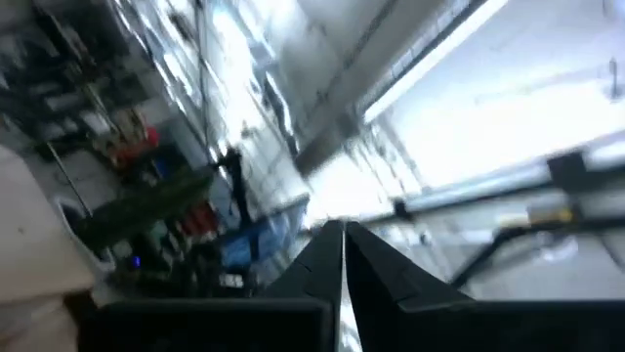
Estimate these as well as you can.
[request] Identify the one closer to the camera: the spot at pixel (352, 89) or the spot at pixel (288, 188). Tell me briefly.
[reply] The spot at pixel (352, 89), it seems.
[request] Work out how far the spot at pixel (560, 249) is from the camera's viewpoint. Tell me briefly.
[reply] 7.8 feet.
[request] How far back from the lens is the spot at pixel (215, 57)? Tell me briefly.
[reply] It's about 12.7 feet away.
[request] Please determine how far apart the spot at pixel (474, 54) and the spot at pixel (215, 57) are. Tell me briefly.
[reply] Somewhere around 9.7 feet.
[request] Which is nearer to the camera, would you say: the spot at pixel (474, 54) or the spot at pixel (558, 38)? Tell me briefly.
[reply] Should be the spot at pixel (558, 38).
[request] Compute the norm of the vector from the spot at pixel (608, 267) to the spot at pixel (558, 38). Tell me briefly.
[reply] About 5.3 feet.
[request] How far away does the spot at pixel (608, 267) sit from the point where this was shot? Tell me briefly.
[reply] Depth: 7.2 feet.
